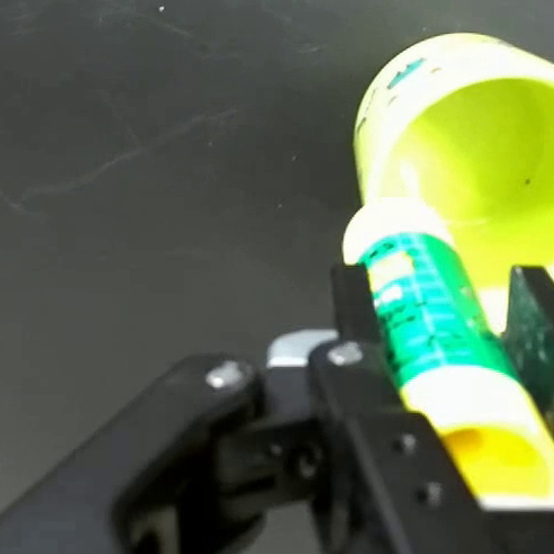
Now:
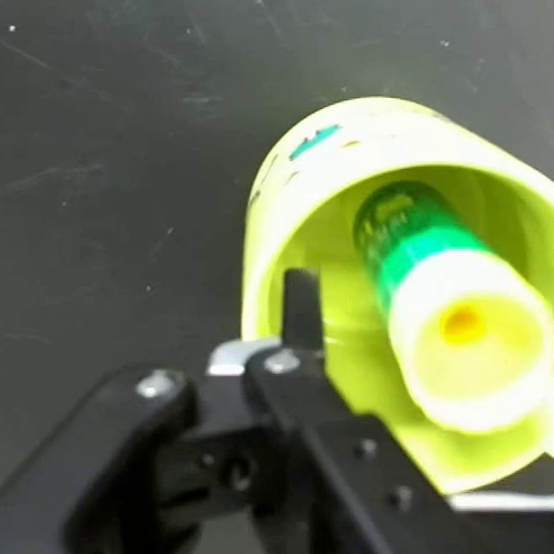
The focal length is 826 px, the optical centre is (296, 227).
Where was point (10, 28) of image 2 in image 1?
[160, 9]
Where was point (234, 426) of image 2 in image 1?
on the gripper
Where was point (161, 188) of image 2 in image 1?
[285, 124]
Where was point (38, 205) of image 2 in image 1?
[191, 146]
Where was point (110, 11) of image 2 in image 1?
out of view
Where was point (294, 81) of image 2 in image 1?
[384, 26]
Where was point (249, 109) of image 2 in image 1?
[350, 53]
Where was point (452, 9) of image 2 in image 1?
out of view
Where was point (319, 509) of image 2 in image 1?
on the gripper
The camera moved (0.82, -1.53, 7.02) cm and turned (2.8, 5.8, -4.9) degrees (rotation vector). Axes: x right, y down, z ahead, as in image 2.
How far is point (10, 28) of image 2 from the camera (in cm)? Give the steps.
In image 1: (160, 9)
Lens distortion: small
Without the rotation = (160, 9) rotated by (-2.8, -5.8, 4.9) degrees = (92, 33)
Disparity in x = 92 - 10 = 82 px
Pixels from centre = 92 - 296 = -204 px
Depth = (focal length × move right - pixels from centre × move ahead) / disparity = (826 × 0.82 - (-204) × 7.02) / 82 = (677.32 - (-1432.08)) / 82 = 2109.4 / 82 = 25.7 cm
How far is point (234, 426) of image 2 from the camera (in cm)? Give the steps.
In image 1: it moves with the camera, so can't triangulate
Depth ≈ 11.6 cm
